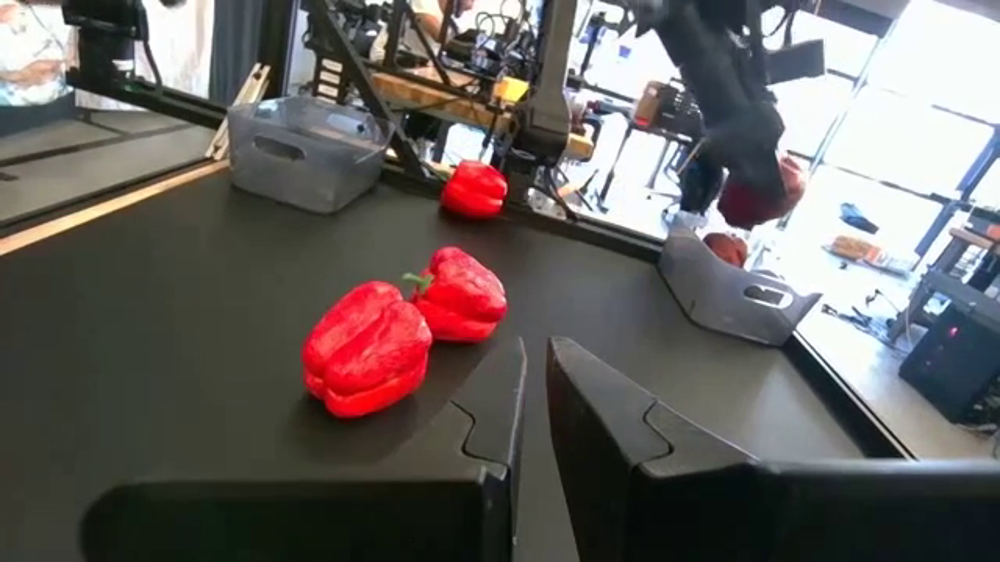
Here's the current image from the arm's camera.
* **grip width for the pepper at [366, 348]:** 0.08 m
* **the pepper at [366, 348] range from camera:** 0.30 m
